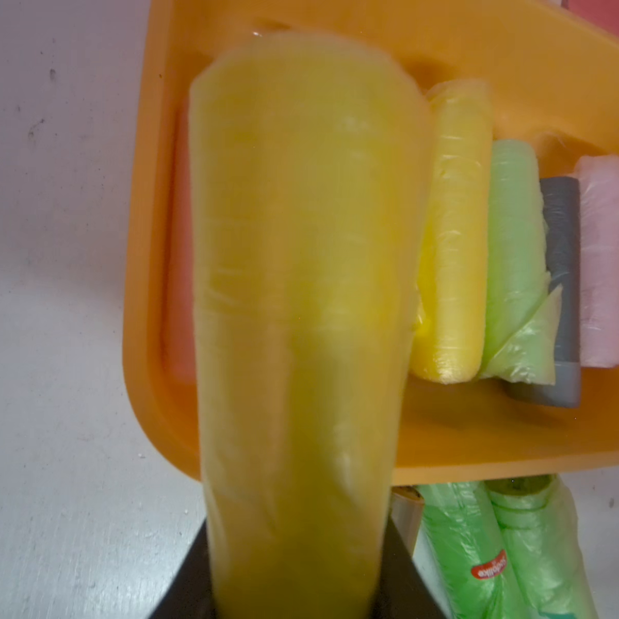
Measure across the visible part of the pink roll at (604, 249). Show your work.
Real span ≈ 14.1 cm
Opposite edges: (604, 156), (604, 367)
Apparent span = 367 - 156 = 211 px
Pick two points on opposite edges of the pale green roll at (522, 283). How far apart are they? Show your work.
Real span ≈ 14.0 cm
Opposite edges: (518, 382), (530, 146)
Apparent span = √((530 - 518)² + (382 - 146)²) = 236 px
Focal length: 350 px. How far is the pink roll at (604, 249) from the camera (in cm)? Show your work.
Distance from the camera = focal length · real span / apparent span = 350 · 14.1 / 211 = 23.4 cm
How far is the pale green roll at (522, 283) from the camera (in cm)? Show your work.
Distance from the camera = focal length · real span / apparent span = 350 · 14.0 / 236 = 20.8 cm
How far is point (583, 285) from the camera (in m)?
0.247
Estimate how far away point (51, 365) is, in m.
0.176
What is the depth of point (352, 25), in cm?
20.8
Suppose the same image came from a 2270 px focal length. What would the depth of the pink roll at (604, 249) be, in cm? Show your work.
Distance from the camera = focal length · real span / apparent span = 2270 · 14.1 / 211 = 151.7 cm
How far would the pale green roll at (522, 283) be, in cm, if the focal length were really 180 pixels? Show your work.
Distance from the camera = focal length · real span / apparent span = 180 · 14.0 / 236 = 10.7 cm
